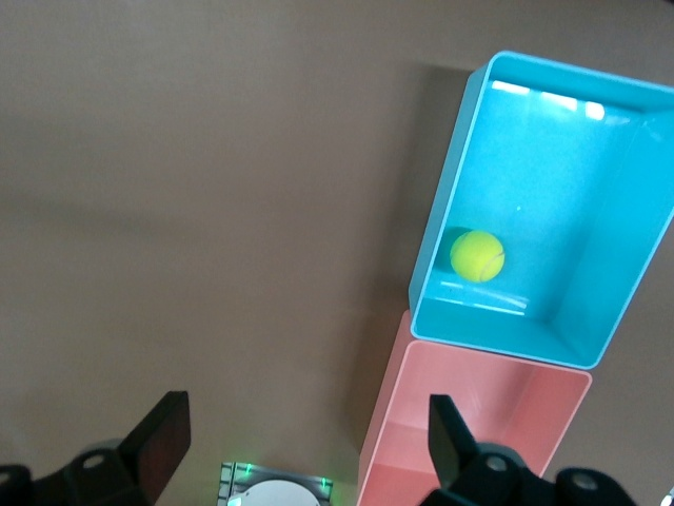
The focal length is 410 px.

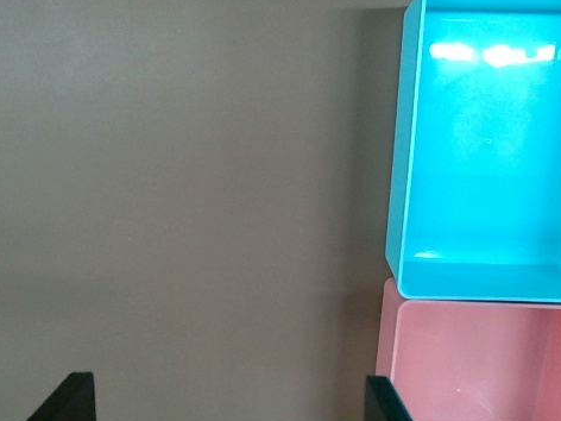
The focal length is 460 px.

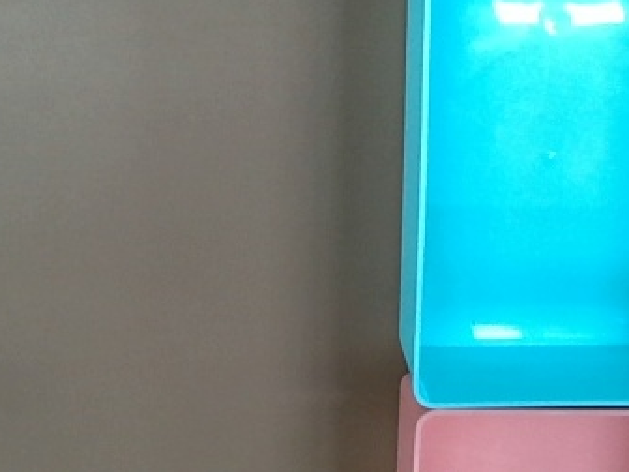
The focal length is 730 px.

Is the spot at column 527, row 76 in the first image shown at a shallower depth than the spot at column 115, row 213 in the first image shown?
Yep.

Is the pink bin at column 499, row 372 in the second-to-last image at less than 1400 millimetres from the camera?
Yep.

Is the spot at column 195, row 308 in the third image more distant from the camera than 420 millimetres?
Yep.

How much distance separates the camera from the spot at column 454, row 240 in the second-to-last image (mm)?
586

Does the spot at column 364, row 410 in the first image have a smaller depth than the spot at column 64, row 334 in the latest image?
Nope.

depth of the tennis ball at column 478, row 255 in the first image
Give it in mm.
504

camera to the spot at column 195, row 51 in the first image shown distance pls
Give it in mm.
484

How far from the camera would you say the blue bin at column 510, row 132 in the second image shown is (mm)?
558

